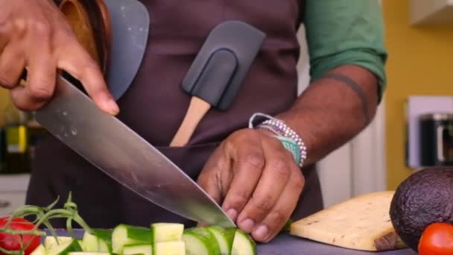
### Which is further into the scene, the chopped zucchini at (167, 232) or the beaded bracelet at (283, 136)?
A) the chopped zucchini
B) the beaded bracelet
B

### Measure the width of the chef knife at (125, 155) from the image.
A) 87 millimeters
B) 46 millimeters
B

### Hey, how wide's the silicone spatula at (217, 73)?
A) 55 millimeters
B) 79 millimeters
A

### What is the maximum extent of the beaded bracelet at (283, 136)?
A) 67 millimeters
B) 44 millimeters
A

